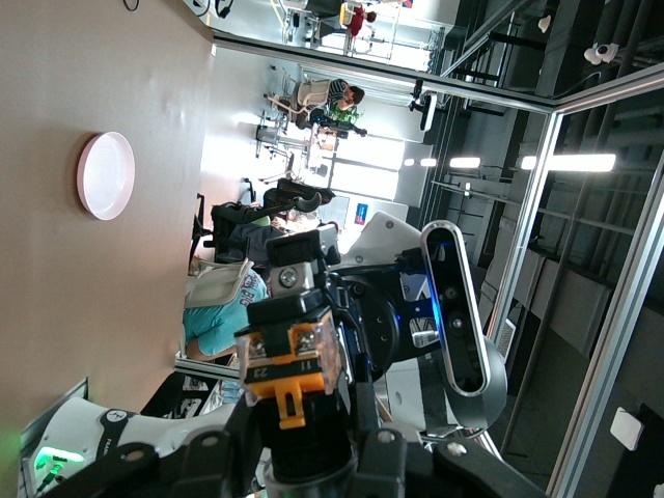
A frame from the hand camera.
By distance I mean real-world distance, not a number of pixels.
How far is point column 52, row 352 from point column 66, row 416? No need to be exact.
14 cm
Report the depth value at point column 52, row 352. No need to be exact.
79 cm
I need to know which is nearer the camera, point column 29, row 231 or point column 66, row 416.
Point column 29, row 231
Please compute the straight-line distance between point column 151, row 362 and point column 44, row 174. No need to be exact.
83 cm
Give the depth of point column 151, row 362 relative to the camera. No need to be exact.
133 cm
